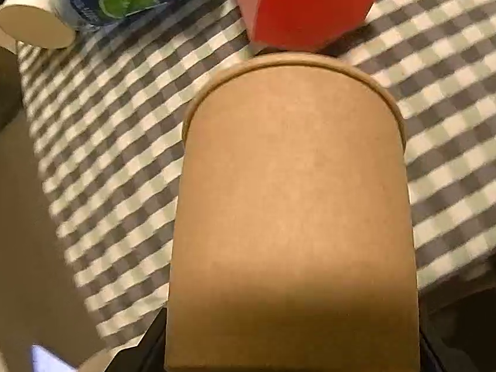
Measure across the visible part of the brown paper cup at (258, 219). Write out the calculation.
Actual size ≈ 6.6 cm
Edges: (175, 217), (411, 224)
Size in pixels = √((411 − 175)² + (224 − 217)²) = 236 px
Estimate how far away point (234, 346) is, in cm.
7.4
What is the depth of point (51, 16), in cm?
17.5
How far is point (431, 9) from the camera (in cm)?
16.0
